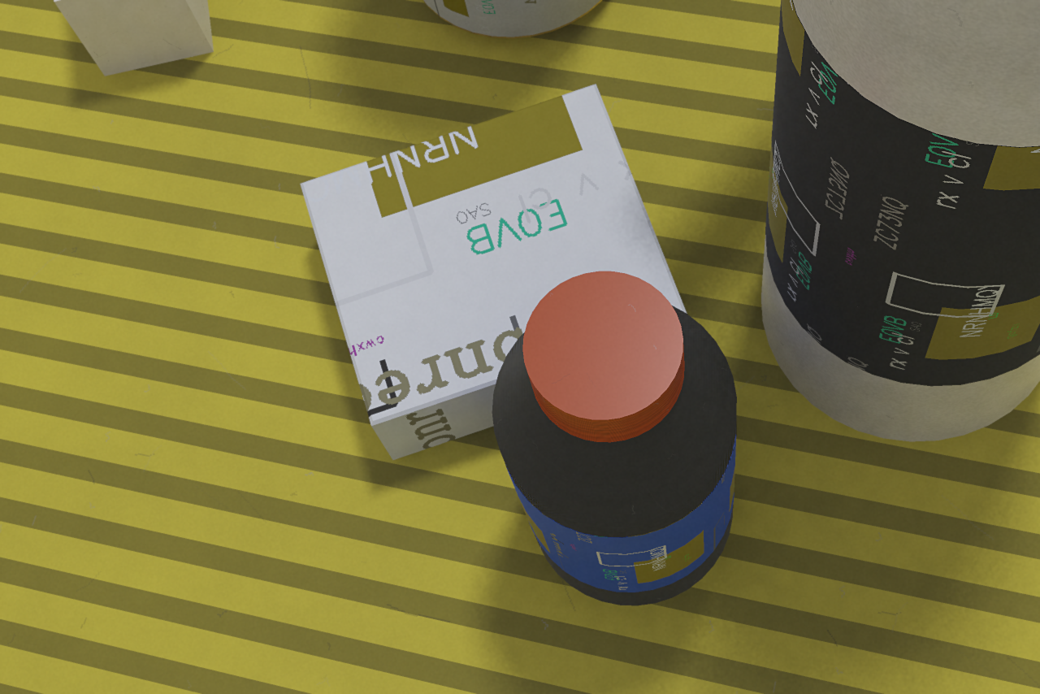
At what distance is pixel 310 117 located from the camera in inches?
17.42

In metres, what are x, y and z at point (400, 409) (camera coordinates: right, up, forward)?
(-0.029, -0.015, 0.374)

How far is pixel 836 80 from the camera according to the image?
259 mm

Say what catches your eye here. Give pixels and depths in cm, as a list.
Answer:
- box (472,255): 38.8 cm

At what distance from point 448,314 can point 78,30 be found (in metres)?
0.144

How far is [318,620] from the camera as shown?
38.7 cm

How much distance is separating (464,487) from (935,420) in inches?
4.66

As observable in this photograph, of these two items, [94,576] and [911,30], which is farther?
[94,576]

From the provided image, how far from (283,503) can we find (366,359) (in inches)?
1.89

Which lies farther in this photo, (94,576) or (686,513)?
(94,576)

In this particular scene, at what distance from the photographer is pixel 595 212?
0.388 m

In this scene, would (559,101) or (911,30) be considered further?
(559,101)

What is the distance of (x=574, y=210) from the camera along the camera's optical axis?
389 millimetres

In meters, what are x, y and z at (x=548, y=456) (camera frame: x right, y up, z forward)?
(0.006, -0.022, 0.304)

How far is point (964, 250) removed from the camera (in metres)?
0.285

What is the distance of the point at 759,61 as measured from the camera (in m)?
0.432

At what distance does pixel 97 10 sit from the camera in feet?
1.403

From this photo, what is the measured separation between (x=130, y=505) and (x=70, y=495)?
1.7 centimetres
